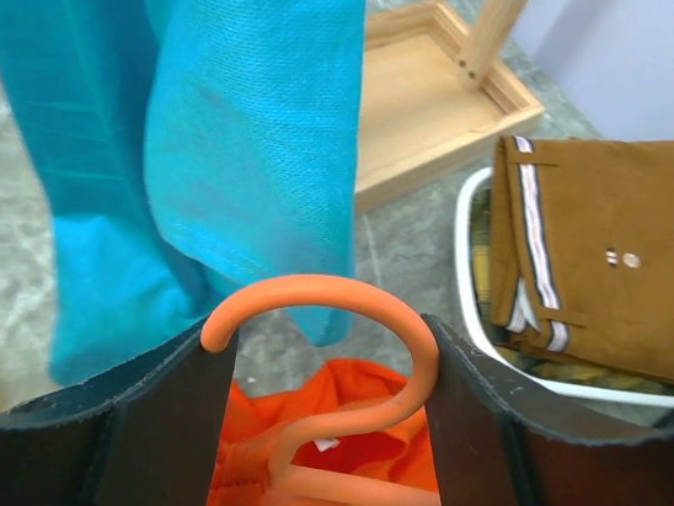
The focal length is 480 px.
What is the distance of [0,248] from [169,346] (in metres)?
0.465

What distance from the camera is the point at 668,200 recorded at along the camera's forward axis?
48.7 cm

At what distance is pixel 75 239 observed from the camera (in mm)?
408

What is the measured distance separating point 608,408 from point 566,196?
22.5cm

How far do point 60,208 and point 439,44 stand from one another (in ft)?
1.824

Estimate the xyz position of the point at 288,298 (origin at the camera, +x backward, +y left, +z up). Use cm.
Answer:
(-11.4, 1.1, -1.1)

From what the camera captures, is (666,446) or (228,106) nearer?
(666,446)

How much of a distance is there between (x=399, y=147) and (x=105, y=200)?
35.7 centimetres

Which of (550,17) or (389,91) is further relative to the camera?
(550,17)

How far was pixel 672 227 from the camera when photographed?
480mm

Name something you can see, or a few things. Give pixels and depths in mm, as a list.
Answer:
- t-shirt [325,459]: 399 mm

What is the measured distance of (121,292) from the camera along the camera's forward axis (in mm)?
411

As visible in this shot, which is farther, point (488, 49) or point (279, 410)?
point (488, 49)

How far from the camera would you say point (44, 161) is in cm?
34.8

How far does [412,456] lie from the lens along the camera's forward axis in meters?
0.409

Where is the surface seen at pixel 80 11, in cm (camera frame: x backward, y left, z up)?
(-20.8, 10.9, 10.3)

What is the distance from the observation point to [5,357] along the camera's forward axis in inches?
16.75

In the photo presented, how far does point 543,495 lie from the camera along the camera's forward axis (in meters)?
0.056
